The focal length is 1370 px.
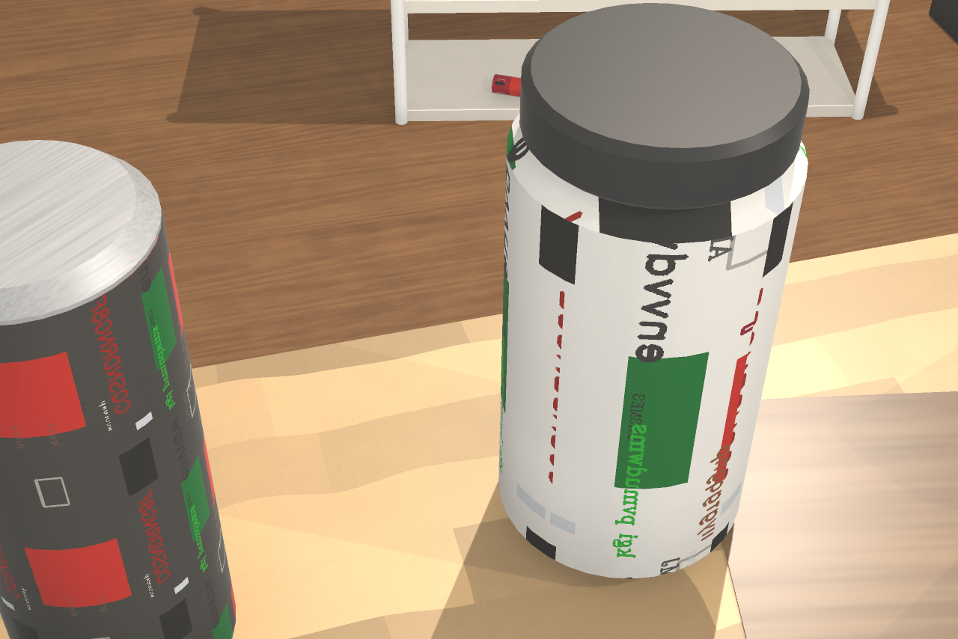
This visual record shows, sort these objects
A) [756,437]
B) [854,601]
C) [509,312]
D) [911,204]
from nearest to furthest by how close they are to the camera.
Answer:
[509,312] < [854,601] < [756,437] < [911,204]

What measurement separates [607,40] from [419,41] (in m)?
1.745

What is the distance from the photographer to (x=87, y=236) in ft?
0.814

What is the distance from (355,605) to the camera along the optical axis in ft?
1.151

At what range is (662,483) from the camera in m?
0.326

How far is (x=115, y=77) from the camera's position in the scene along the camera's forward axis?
1958mm

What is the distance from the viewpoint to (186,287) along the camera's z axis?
1621 mm

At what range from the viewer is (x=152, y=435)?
0.272 meters

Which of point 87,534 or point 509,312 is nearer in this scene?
point 87,534

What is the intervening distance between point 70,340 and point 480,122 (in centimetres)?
166.0

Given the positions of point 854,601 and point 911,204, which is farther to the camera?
point 911,204

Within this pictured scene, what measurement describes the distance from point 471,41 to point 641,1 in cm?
32.4

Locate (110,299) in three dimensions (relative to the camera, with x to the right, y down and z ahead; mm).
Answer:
(-66, -4, 246)

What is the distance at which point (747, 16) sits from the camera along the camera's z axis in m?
2.097

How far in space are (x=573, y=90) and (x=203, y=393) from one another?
175mm

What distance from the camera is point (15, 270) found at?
241mm

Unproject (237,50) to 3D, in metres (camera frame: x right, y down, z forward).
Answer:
(-0.354, -0.394, 2.014)

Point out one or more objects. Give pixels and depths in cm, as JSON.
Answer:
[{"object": "jar", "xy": [643, 279], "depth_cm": 28.3}]
